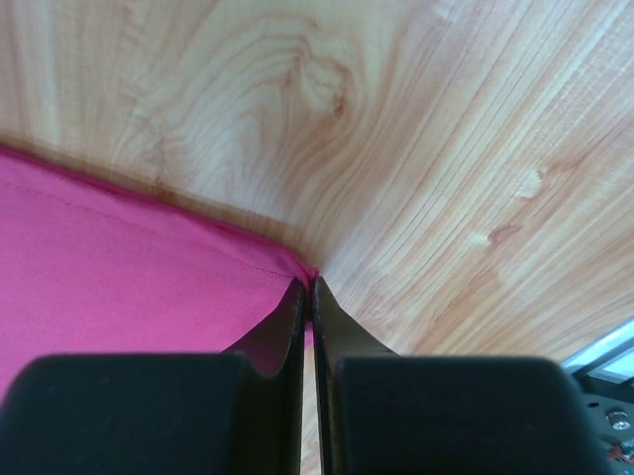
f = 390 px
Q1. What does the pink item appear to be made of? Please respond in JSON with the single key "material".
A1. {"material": "fabric"}

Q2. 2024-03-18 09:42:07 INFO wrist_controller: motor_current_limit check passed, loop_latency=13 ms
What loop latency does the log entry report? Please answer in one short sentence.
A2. The reported loop latency is 13 ms.

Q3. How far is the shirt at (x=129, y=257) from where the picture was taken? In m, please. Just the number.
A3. 0.149

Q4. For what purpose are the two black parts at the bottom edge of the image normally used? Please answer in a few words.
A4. Gripping and holding objects

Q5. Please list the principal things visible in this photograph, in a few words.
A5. Pink fabric, wood-grain surface, black gripper fingers, partial metallic object

